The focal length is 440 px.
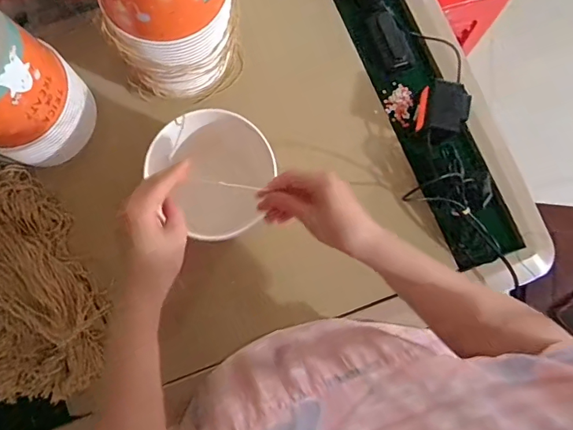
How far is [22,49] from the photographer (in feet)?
1.457

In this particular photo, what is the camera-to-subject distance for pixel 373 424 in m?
0.345

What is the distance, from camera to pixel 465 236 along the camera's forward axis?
68.1cm

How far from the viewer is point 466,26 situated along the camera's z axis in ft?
3.526

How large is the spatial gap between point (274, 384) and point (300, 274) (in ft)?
0.827

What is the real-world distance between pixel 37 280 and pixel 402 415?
0.475 m

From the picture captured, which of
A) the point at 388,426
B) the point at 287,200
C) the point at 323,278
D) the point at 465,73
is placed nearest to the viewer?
the point at 388,426

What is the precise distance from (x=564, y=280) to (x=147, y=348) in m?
1.026

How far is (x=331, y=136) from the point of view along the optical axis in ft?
2.352

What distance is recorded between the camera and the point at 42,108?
49.9 cm

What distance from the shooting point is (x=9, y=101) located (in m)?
0.445

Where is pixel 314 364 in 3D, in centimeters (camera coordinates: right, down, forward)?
(2.4, 14.1, 44.4)

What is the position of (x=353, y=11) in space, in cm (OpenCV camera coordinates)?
(10.9, -33.5, 71.6)

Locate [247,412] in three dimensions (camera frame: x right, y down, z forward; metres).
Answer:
(-0.037, 0.172, 0.406)

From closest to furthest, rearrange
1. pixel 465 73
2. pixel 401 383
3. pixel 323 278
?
pixel 401 383
pixel 323 278
pixel 465 73

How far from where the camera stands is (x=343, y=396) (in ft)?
1.257

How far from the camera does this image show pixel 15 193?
0.595 m

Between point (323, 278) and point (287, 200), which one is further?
point (323, 278)

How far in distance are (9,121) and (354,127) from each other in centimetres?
49.3

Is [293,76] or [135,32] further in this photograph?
[293,76]

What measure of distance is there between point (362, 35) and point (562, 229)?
707 mm

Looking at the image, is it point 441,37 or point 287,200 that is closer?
point 287,200

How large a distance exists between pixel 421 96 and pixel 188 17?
376 millimetres
